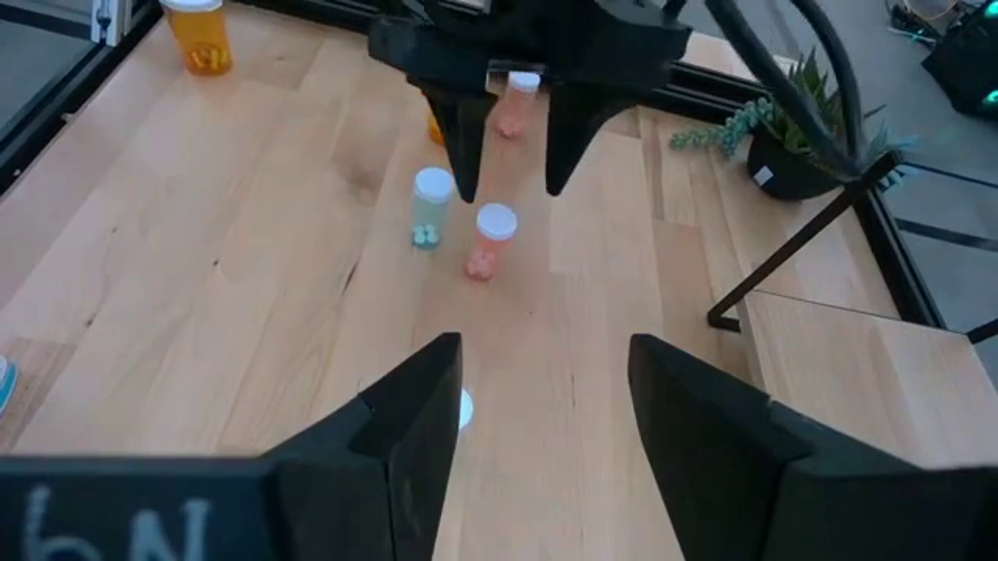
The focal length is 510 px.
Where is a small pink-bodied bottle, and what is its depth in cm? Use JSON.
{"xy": [515, 103], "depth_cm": 44.6}
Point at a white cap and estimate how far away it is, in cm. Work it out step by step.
Position in the image: (496, 217)
Edges: (479, 213), (514, 231)
Span in pixels = √((514 - 479)² + (231 - 213)²) = 39 px
True span ≈ 2.6 cm
Depth = focal length × true span / span in pixels = 510 × 2.6 / 39 = 34.0 cm
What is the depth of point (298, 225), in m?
0.370
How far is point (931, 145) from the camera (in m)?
2.524
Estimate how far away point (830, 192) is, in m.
0.537
